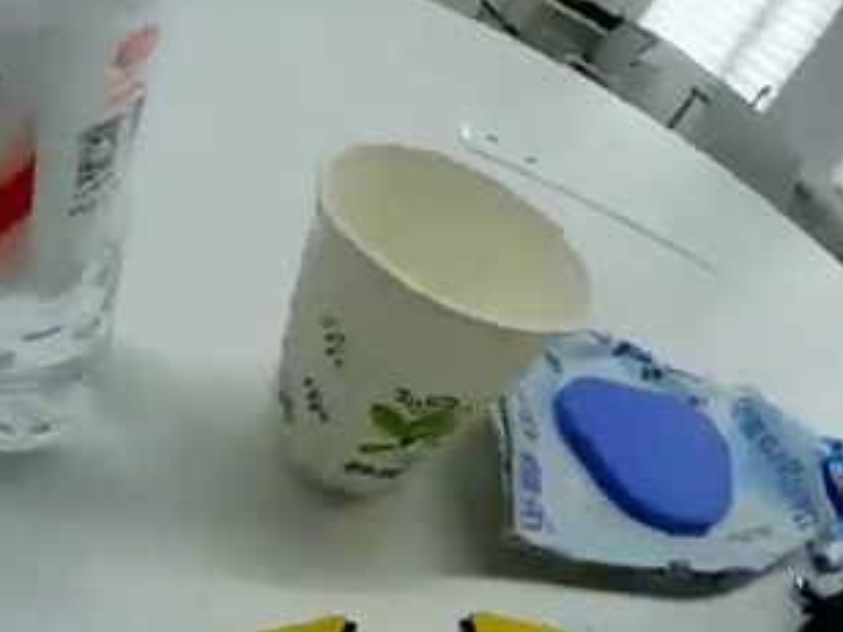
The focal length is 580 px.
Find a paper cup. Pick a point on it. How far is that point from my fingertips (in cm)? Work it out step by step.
Where the fingertips would meet: at (396, 590), depth ~ 12.4 cm
Paper cup: at (422, 326), depth ~ 11.2 cm
Forward = object depth - fingertip depth = 11.2 - 12.4 = -1.2 cm
Right of the fingertips ~ 0.5 cm
Down from the fingertips ~ -5.8 cm
Straight-line distance = sqrt(forward**2 + right**2 + down**2) = sqrt((-1.2)**2 + 0.5**2 + (-5.8)**2) = 5.9 cm
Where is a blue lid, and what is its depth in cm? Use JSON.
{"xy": [652, 452], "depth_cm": 22.9}
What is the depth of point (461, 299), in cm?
16.8
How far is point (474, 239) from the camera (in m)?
0.16
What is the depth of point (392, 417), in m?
0.14
